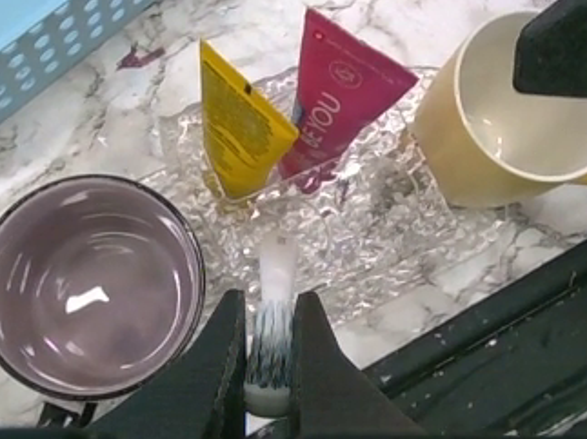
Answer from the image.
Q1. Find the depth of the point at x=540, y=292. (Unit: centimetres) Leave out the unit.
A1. 40.5

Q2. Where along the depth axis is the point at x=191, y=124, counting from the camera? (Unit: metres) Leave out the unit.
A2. 0.394

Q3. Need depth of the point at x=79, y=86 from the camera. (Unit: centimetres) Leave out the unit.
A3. 38.9

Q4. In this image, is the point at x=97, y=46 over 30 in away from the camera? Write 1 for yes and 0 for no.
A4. 0

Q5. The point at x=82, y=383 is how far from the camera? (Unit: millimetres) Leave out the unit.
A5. 288

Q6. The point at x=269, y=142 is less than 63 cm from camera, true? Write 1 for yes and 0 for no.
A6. 1

